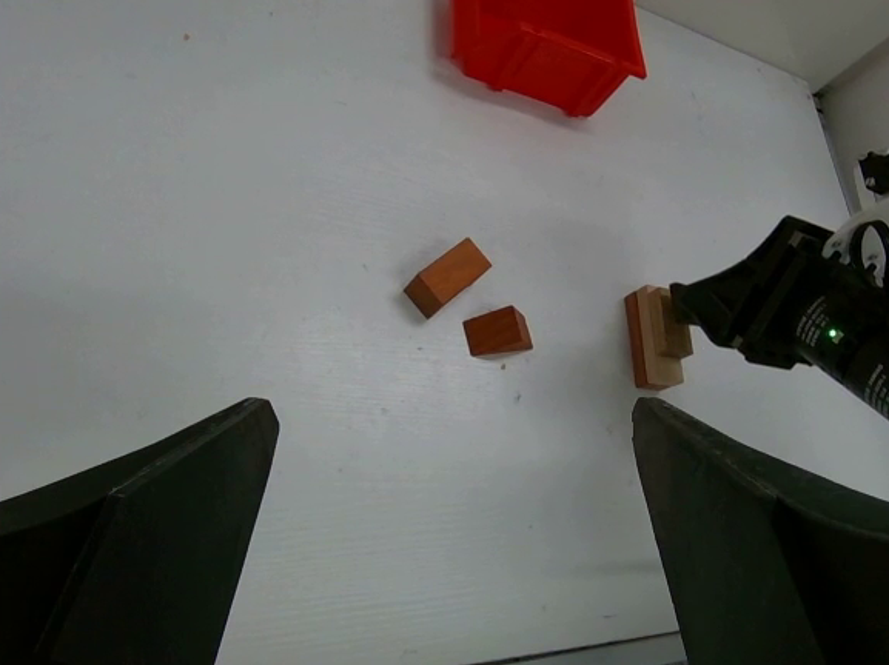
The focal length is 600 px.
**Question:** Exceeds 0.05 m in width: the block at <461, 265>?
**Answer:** nope

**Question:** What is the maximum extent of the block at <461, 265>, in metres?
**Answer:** ~0.064 m

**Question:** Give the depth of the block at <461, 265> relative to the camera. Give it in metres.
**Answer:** ~0.451 m

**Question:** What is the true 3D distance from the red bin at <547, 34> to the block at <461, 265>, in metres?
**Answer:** ~0.229 m

